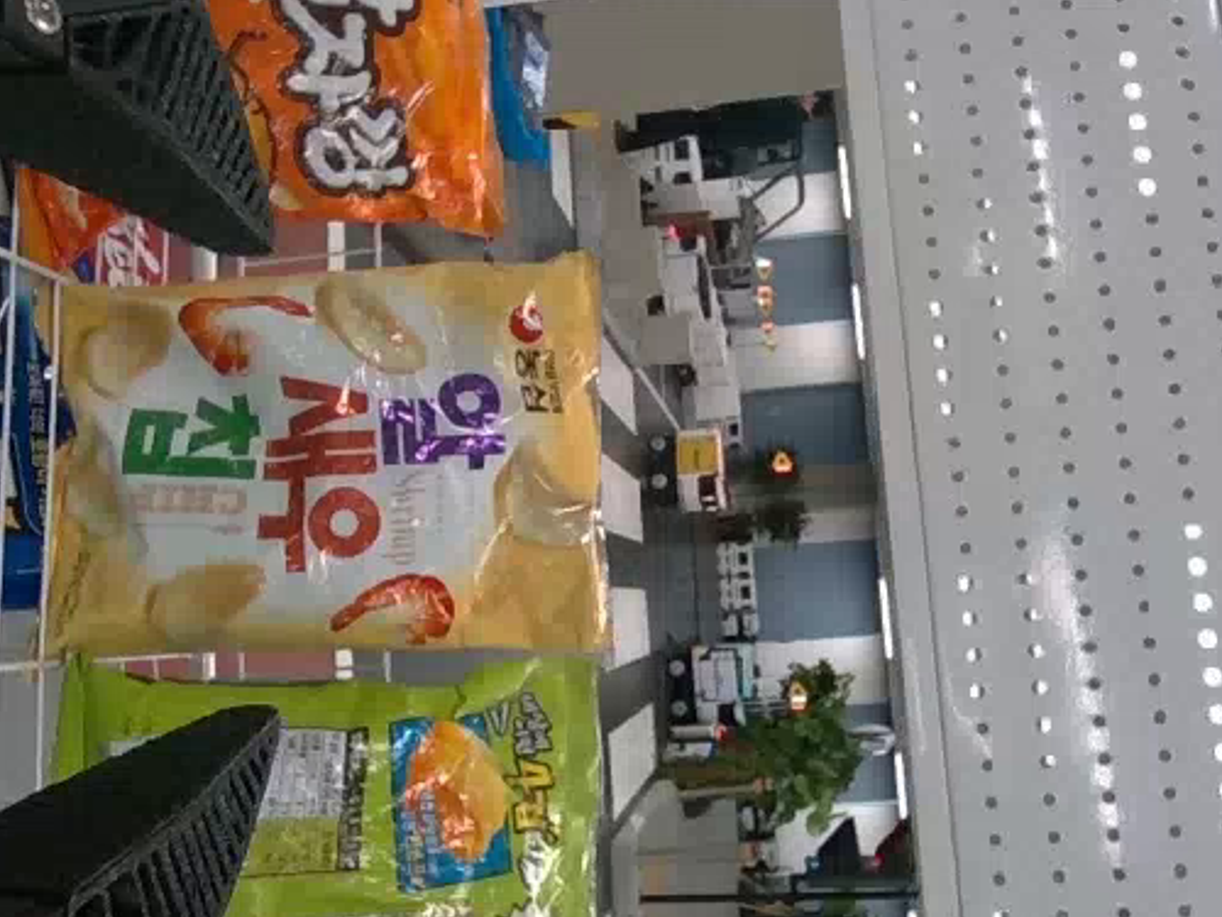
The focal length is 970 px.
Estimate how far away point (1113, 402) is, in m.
0.433
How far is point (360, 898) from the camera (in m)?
0.377
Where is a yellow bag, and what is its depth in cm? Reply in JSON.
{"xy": [311, 458], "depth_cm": 39.2}
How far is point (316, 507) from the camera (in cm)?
39.0
